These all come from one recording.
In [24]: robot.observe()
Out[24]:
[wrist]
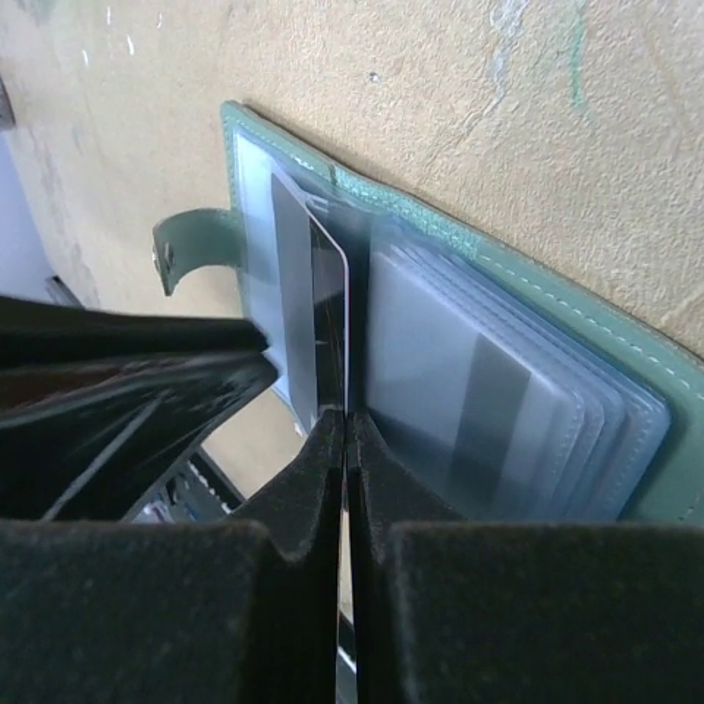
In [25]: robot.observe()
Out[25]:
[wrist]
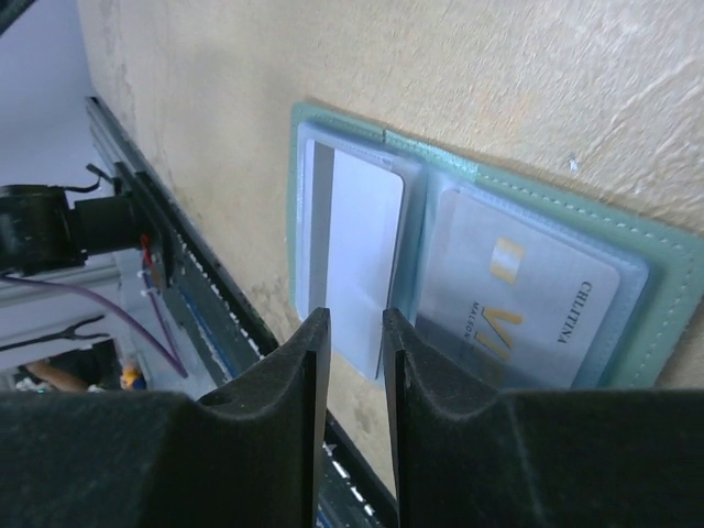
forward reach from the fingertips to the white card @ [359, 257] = 2.3 centimetres
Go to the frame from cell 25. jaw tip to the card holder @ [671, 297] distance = 9.0 centimetres
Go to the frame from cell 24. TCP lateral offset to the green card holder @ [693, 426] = right: 5.2 centimetres
